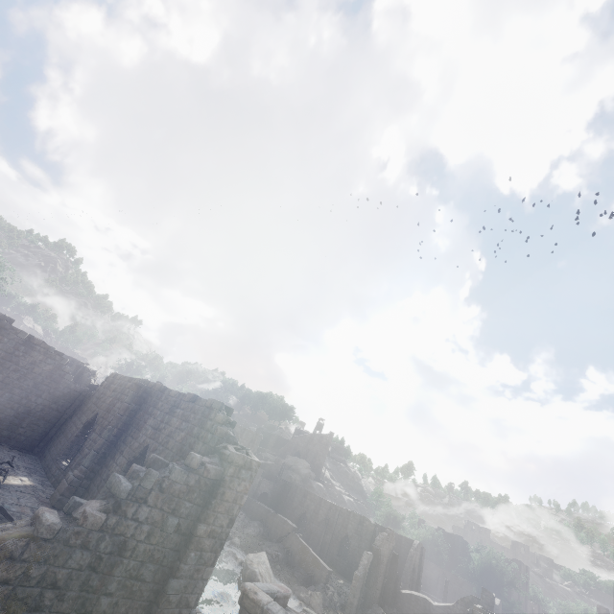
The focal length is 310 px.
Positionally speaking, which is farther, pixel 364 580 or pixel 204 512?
pixel 364 580

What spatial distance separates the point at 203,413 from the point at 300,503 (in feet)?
146

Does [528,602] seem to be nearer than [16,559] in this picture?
No

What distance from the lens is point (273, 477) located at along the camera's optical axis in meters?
52.4

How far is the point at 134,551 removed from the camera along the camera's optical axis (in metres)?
8.55

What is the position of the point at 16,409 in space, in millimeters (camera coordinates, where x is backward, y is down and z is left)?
(-21156, 7041, 19999)

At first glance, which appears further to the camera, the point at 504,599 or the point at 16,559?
the point at 504,599

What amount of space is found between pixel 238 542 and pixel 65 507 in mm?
35998

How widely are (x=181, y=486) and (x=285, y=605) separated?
14.2 ft

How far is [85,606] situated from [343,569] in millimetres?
44478

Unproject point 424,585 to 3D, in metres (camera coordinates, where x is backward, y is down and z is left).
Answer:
(-57.72, 52.40, -22.10)

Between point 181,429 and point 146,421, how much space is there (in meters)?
3.61

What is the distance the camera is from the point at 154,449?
13.9 meters

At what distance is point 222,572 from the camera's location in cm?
3020

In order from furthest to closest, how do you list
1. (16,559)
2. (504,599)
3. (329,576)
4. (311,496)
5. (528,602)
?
(528,602) > (504,599) > (311,496) > (329,576) > (16,559)

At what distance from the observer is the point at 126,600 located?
8.34 m

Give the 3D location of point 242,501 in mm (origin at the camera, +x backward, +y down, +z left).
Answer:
(-10719, 6783, 2261)

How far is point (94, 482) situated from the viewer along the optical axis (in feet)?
50.1

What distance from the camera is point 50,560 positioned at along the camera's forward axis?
7266 mm

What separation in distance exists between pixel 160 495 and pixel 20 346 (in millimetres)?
20125

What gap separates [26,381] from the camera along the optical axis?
2155cm

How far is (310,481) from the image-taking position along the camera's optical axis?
74.5m

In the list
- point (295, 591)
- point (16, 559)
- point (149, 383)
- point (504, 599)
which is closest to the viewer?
point (16, 559)
